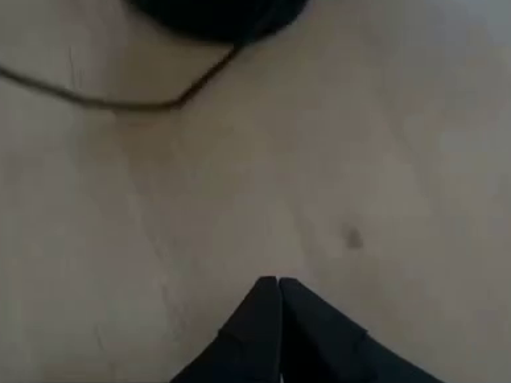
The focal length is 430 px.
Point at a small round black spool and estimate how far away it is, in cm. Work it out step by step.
Position in the image: (211, 11)
Opposite edges: (144, 13), (300, 13)
Apparent size = 300 - 144 = 156 px
Real size ≈ 5.2 cm
Depth = focal length · real size / apparent size = 430 · 5.2 / 156 = 14.3 cm
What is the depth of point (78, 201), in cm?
12.6
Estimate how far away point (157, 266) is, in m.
0.122
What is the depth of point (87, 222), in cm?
12.4
